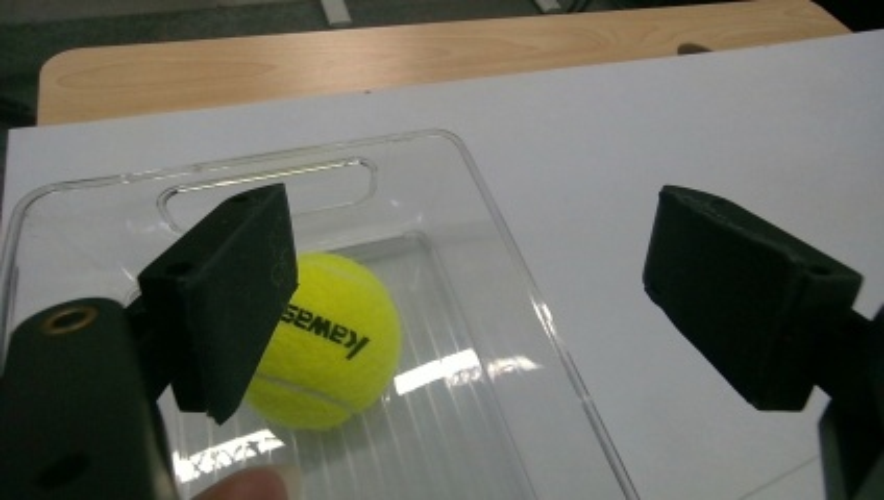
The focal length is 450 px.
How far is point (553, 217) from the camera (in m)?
0.279
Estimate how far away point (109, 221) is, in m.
0.177
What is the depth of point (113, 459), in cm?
4.7
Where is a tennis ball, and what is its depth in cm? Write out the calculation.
Pixel: (326, 367)
Edges: (302, 429), (364, 267)
Span in the image = √((364 − 302)² + (429 − 267)²) = 173 px
True span ≈ 6.1 cm
Distance = focal length × true span ÷ span in the image = 450 × 6.1 ÷ 173 = 15.9 cm
